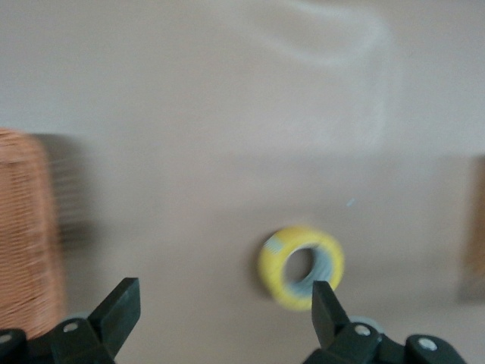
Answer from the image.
The brown basket @ (26,250): how far in front of the fingers, along the direction the hand points (cm)? Tell me briefly.
The brown basket @ (26,250): 18.7 centimeters.

Is the brown basket @ (26,250) sitting left or right of the fingertips? Tell me briefly.
Hmm, left.

whats the distance to the tape @ (301,266) from the gripper fingers
(Unit: cm) Tell me briefly.
Close to 32.2 centimeters.

